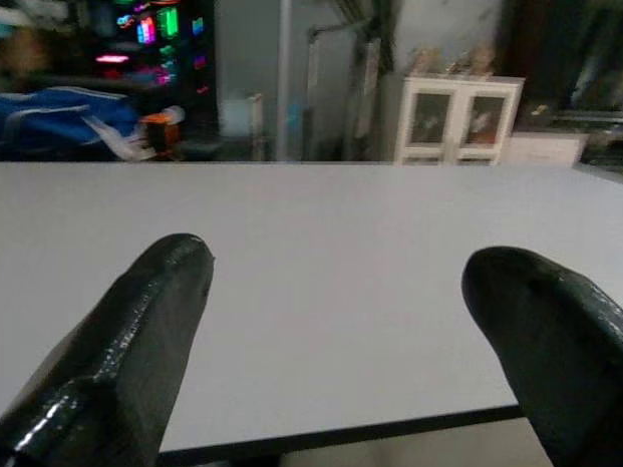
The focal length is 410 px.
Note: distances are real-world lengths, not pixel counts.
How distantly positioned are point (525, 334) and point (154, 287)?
0.072 meters

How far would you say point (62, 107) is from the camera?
86.1 cm

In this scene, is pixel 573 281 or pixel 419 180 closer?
pixel 573 281

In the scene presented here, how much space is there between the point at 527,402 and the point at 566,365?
1.7 centimetres

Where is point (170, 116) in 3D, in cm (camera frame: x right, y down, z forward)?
(-32.7, -27.0, 93.6)

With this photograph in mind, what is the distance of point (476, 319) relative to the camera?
0.341 feet

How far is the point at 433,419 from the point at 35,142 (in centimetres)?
95.8

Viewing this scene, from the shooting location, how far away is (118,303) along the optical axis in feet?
0.221

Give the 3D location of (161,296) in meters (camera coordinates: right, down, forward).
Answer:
(-0.027, 0.011, 0.072)

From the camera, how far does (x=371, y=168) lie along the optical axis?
92.4 cm

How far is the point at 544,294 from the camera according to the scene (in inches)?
3.01

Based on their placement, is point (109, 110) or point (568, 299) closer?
point (568, 299)

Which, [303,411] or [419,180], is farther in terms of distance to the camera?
[419,180]

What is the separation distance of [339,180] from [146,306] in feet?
2.594

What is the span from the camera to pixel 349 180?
2.784 ft

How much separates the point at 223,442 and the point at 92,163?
2.598ft

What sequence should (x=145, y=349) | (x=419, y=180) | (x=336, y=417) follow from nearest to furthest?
(x=145, y=349), (x=336, y=417), (x=419, y=180)

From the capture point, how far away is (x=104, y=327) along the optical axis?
63 millimetres

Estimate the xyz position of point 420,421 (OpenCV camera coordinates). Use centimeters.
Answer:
(7.2, 12.4, 26.9)

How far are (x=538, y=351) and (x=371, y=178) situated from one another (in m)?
0.807

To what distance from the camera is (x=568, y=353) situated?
0.071 metres

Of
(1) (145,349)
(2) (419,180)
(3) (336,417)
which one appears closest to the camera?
(1) (145,349)

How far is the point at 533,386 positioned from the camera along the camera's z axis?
81mm
